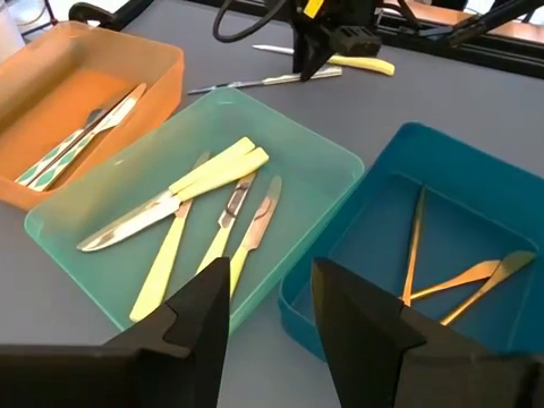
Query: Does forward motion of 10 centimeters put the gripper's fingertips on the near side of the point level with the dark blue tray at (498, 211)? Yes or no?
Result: yes
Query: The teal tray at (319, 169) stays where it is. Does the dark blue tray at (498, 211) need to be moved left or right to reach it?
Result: left
